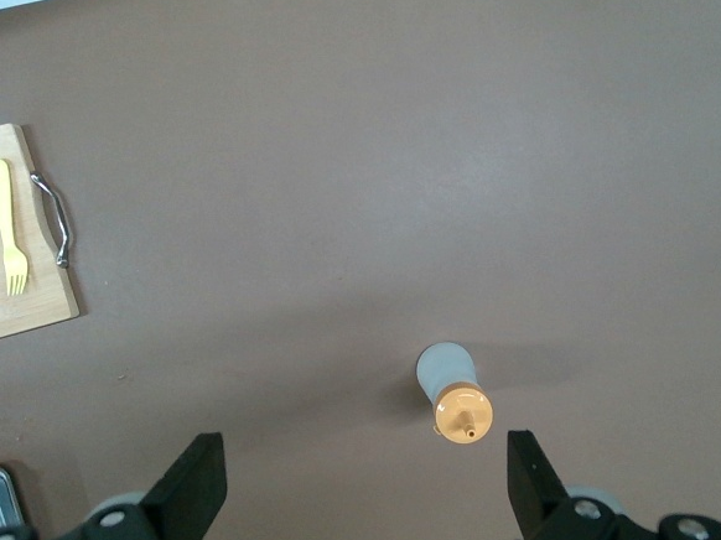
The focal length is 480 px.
Question: The orange cap at <463, 413> right of the gripper?
A. Yes
B. No
Answer: A

Question: How far back from the lens is the orange cap at <463, 413>?
A. 22.5 cm
B. 84.7 cm
C. 43.6 cm
Answer: C

